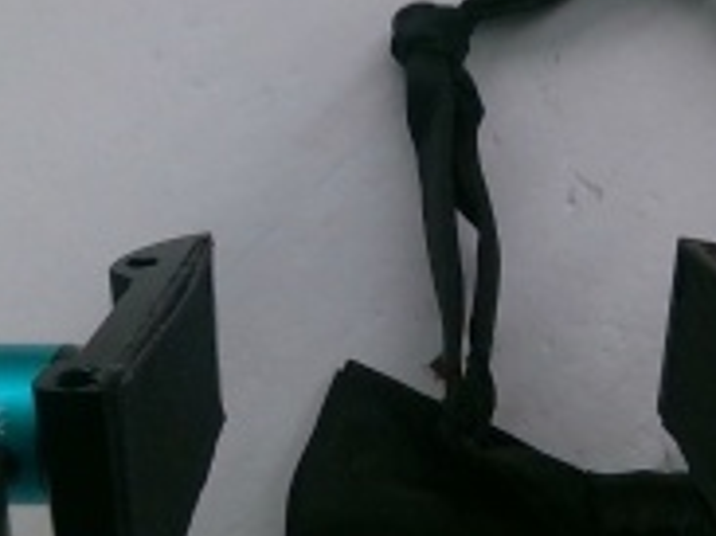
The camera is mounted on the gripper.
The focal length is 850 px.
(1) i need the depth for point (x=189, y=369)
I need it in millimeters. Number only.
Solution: 88
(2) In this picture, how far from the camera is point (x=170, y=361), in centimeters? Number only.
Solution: 8
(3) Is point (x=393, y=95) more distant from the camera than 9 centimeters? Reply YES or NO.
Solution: YES
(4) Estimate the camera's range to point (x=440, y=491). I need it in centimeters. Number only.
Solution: 13
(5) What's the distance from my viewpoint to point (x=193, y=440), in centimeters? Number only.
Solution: 9
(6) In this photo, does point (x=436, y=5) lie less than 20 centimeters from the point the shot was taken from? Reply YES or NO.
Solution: YES
